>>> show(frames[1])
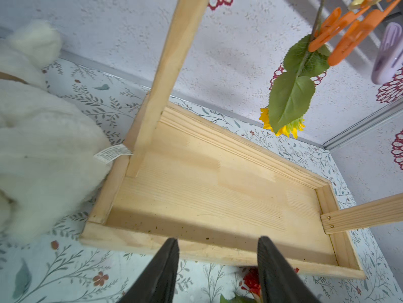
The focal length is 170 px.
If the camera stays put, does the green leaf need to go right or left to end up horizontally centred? Left.
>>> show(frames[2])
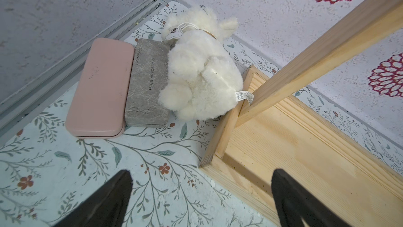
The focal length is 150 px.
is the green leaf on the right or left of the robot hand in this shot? Left.
